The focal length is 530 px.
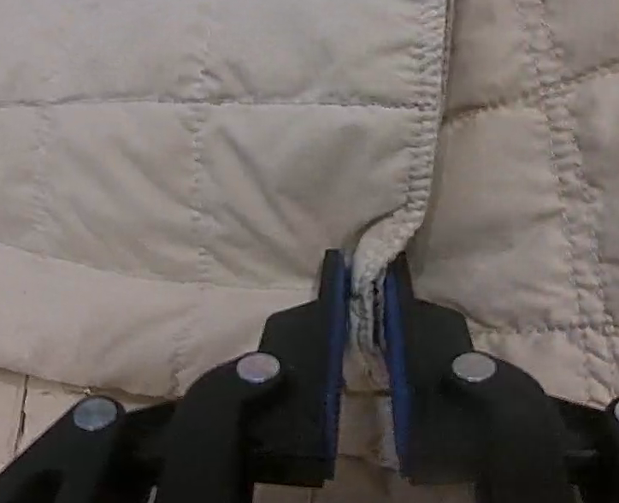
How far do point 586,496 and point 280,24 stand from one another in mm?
120

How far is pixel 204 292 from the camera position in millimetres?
133

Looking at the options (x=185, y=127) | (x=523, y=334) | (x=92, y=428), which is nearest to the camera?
(x=92, y=428)

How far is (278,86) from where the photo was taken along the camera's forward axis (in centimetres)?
11.9

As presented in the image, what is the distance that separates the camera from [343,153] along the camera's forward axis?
0.367 ft

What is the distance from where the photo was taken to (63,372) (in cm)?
14.8

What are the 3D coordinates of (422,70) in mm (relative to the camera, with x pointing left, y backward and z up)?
(-24, -104, 38)

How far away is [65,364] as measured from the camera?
0.481ft

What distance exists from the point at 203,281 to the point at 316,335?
0.164 ft

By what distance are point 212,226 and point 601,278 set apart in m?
0.089

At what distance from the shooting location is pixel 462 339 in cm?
9.0

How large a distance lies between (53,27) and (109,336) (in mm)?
113

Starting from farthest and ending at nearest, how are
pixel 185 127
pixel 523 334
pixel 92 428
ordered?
1. pixel 185 127
2. pixel 523 334
3. pixel 92 428

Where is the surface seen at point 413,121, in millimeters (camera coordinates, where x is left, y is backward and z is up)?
(-21, -104, 26)

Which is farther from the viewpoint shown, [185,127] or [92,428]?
[185,127]

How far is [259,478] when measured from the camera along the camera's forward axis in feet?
0.246

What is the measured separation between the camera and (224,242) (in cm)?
12.9

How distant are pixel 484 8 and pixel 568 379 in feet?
0.265

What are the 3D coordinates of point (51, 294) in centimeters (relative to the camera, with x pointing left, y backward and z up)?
(7.9, -14.9, -1.6)

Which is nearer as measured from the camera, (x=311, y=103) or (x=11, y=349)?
(x=311, y=103)

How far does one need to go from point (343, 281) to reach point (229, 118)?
0.160 feet

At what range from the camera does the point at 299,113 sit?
11.6 cm
